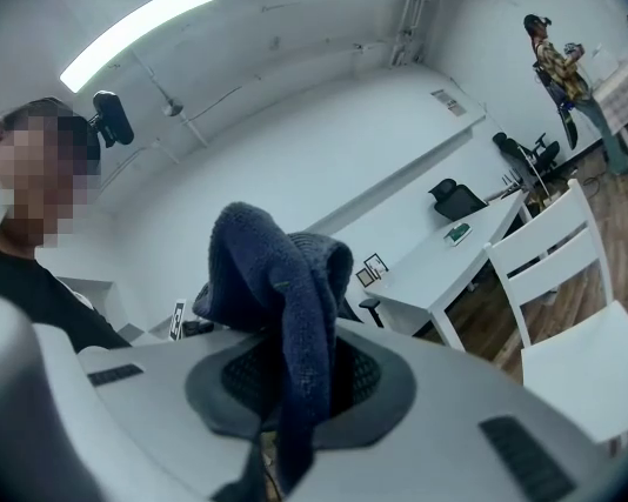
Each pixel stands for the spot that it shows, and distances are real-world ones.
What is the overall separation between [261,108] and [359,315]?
8.013 feet

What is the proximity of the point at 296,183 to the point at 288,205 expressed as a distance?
0.726 feet

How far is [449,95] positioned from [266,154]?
2873 millimetres

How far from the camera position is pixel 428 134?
5.263 ft

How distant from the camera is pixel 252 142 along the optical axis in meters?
1.628

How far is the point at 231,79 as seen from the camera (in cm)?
123.7

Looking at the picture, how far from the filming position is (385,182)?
1.669m

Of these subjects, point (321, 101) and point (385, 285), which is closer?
point (385, 285)

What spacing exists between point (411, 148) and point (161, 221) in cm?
278.7

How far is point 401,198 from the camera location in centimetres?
165.8

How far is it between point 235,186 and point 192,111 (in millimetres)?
958

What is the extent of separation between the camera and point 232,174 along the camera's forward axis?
158.4 centimetres

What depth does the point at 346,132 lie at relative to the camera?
1.624 meters

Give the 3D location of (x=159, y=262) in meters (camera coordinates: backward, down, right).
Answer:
(-1.481, 0.156, -1.568)

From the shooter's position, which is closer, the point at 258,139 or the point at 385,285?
the point at 385,285

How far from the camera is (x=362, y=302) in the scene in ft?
4.051

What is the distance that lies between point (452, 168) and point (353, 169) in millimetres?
1292

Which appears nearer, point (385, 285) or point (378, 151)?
point (385, 285)

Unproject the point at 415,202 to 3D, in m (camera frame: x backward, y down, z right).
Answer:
(-1.646, -0.477, 1.049)

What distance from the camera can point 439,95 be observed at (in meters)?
1.703

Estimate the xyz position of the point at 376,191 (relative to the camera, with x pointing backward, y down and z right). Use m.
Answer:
(-1.676, -0.596, 0.638)
